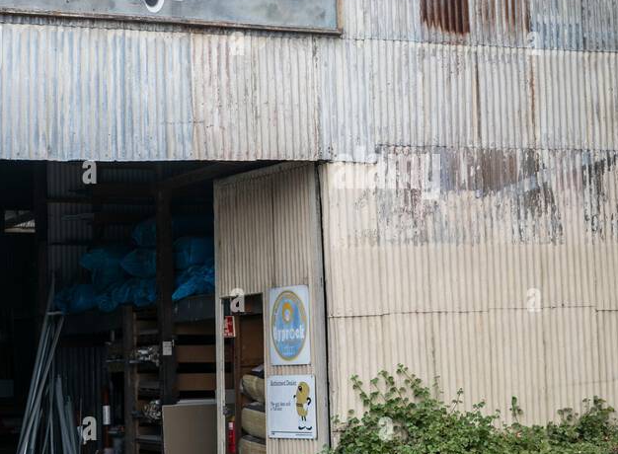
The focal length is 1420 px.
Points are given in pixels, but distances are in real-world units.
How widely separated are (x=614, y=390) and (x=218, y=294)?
14.8ft

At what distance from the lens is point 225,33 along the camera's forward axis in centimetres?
1384

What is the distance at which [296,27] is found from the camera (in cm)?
1406

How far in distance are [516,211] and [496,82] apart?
138 centimetres

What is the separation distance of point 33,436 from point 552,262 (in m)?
9.05

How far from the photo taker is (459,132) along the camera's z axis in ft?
48.2

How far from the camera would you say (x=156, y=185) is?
58.6 ft

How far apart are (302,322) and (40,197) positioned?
8.22 meters

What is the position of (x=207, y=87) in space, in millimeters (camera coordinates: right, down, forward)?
(-967, -1338, 13707)

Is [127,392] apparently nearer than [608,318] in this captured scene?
No

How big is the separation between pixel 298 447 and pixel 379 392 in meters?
1.04

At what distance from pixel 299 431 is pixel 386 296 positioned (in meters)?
1.62

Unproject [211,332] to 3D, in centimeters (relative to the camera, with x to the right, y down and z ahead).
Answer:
(-122, 132, 1798)

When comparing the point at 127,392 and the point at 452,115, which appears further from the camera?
the point at 127,392

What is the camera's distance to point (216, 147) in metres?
13.7

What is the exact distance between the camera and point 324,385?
46.1ft

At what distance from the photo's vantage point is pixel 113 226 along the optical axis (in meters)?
20.7

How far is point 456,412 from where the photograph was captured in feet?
46.9

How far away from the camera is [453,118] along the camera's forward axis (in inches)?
578

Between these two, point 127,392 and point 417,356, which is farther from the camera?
point 127,392

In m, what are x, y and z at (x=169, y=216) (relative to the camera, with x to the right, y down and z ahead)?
(-1.74, -0.13, 17.87)
